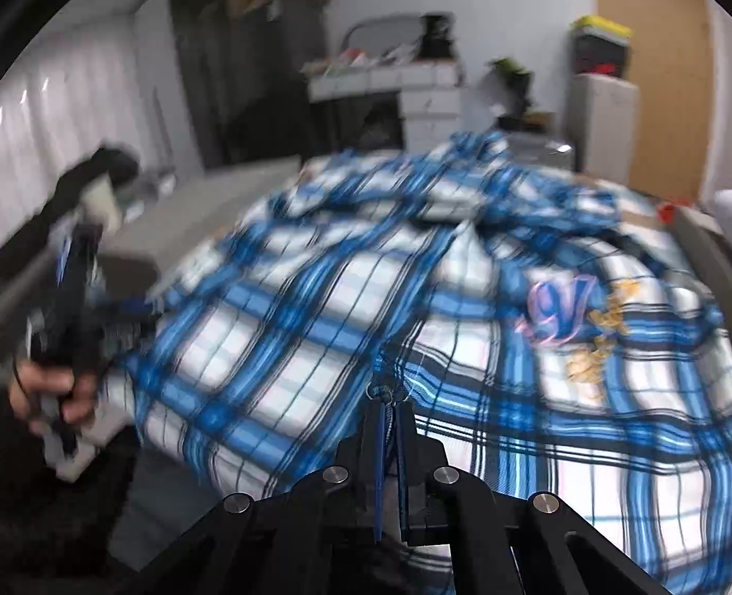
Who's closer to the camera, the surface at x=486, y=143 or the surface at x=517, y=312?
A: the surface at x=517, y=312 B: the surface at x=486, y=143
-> A
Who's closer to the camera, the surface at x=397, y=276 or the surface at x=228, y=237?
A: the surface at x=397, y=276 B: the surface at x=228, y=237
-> A
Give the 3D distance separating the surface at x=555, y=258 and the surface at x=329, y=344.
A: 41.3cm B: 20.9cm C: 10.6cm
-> B
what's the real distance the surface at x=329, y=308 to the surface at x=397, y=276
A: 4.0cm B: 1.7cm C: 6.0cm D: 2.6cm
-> C
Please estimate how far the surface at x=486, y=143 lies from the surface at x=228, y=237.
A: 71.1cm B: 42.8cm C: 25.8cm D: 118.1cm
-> B
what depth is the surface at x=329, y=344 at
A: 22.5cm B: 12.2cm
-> A
